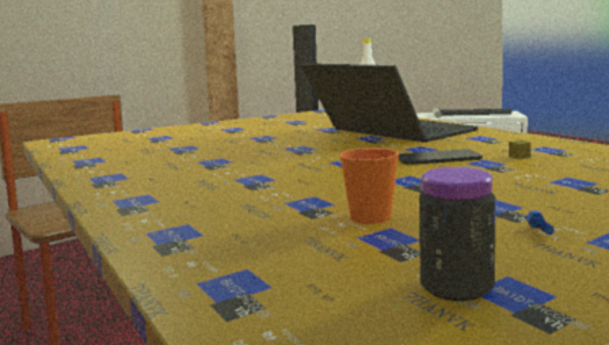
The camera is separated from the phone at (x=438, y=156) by 1008 mm.
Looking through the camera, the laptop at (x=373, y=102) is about 1230 mm away.
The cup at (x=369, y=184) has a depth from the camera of 673 mm.
